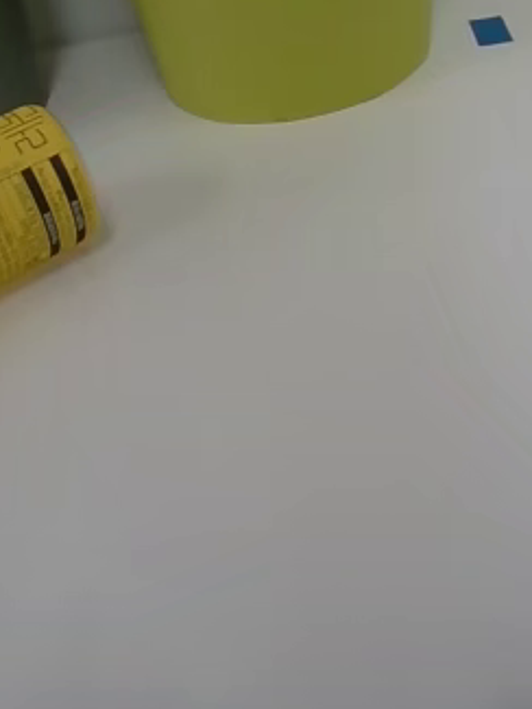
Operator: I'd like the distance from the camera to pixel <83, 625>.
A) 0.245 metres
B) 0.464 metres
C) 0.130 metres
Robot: A
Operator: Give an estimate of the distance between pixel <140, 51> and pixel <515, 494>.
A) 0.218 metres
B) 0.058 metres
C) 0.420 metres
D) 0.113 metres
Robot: C
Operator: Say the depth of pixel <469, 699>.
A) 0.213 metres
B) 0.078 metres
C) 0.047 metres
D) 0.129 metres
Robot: A
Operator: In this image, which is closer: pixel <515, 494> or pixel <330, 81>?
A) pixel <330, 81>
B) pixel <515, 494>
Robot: B
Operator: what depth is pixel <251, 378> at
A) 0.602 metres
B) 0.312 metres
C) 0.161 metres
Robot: B
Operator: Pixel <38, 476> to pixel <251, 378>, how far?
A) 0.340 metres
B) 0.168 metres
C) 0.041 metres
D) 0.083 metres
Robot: D
